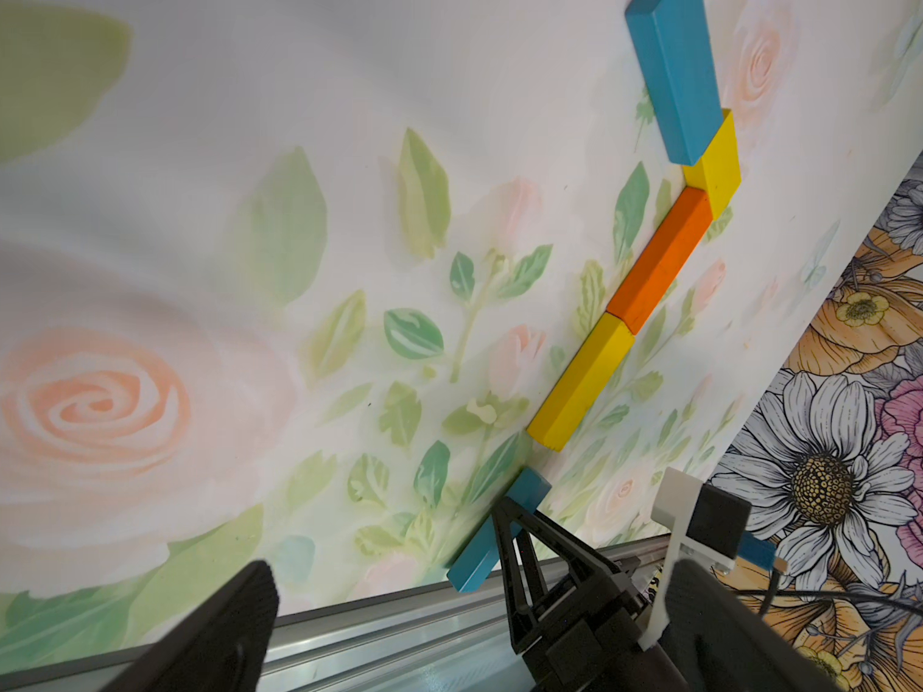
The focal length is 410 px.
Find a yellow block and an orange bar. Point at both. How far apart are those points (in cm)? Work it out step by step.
Yellow block: pixel (593, 366), depth ≈ 25.1 cm
Orange bar: pixel (686, 224), depth ≈ 24.9 cm
Gap across the image ≈ 9.9 cm
Depth gap = 25.1 - 24.9 = 0.2 cm
Distance = √(gap across the image² + depth gap²) = √(9.9² + 0.2²) = 9.9 cm
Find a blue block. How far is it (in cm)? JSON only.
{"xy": [682, 36], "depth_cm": 17.8}
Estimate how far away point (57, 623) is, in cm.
13.7
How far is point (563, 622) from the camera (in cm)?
23.2
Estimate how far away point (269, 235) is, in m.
0.125
